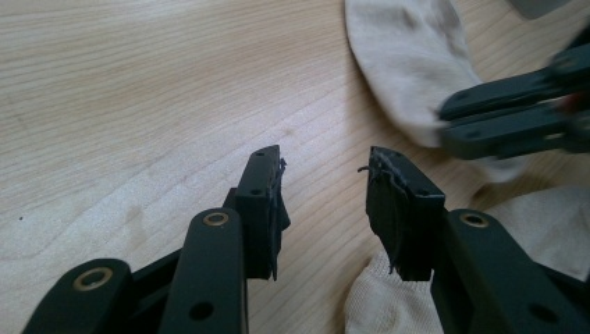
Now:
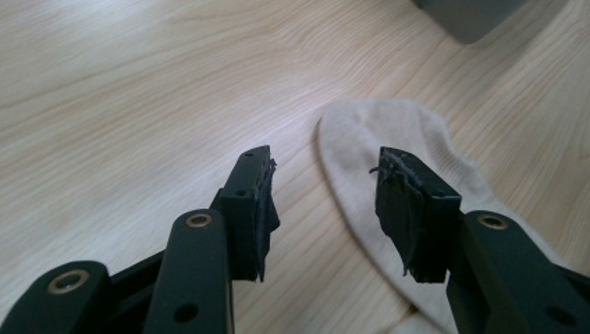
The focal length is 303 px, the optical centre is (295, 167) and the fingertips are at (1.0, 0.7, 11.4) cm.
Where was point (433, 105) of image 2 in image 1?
[484, 66]
